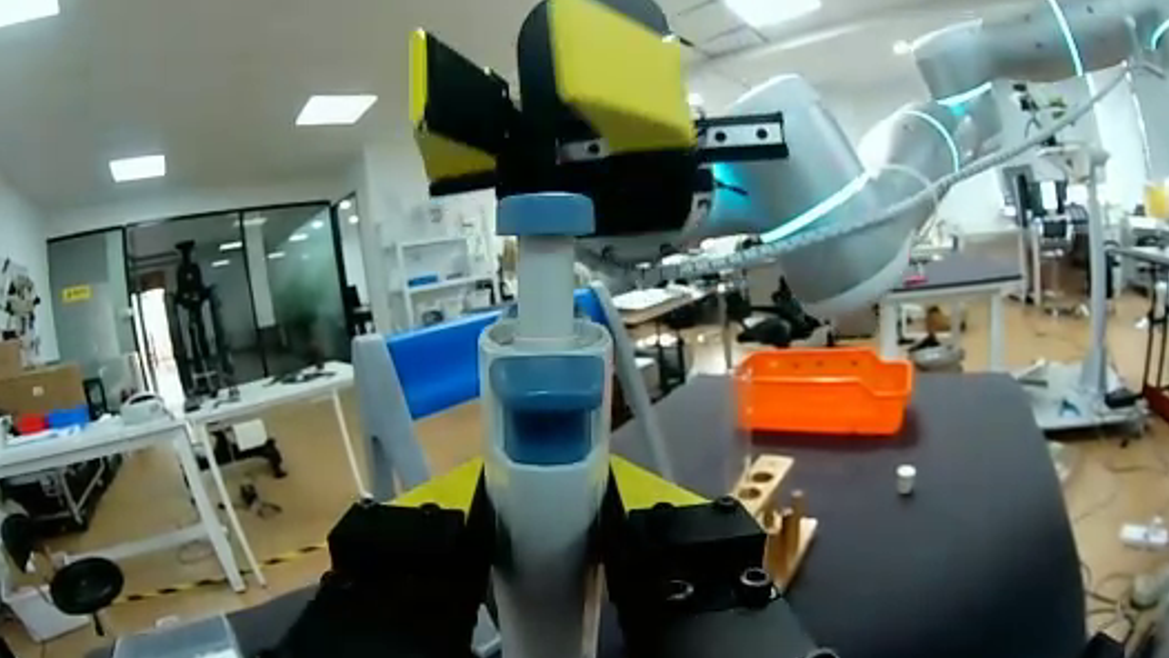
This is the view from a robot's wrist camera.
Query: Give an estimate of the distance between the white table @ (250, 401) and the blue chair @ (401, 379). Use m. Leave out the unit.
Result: 1.51
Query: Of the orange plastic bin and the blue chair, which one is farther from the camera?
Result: orange plastic bin
